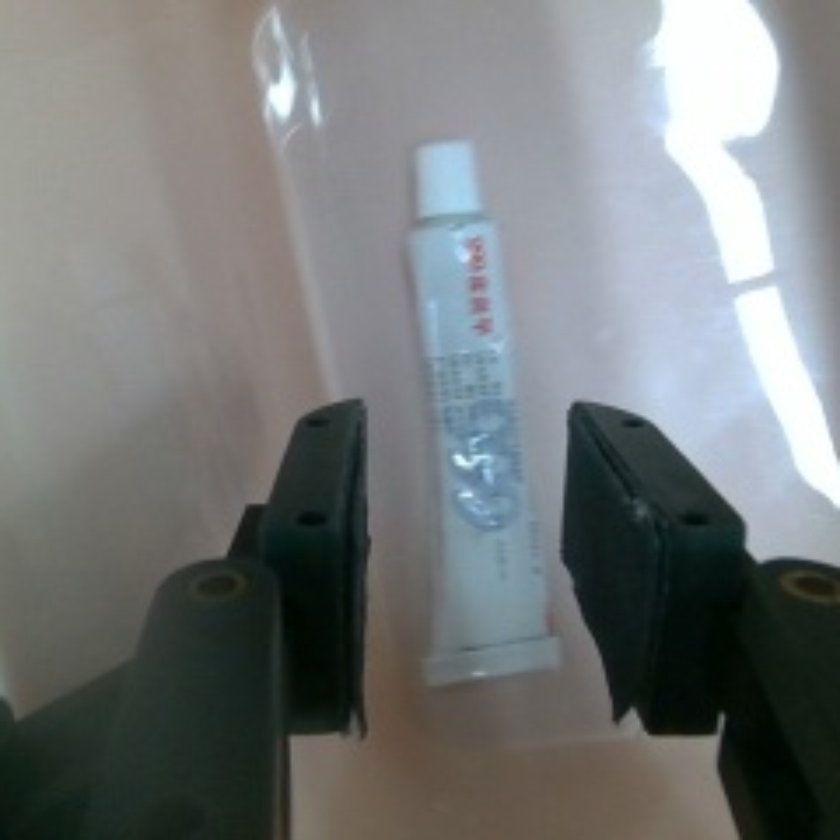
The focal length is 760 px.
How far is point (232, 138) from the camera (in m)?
0.168
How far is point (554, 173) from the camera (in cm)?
18.3
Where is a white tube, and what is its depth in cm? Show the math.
Position in the image: (474, 421)
Edge pixels: (474, 157), (492, 675)
Apparent size = √((492 - 474)² + (675 - 157)²) = 518 px
True size ≈ 13.1 cm
Depth = focal length × true size / apparent size = 760 × 13.1 / 518 = 19.2 cm
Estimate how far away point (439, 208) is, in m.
0.188
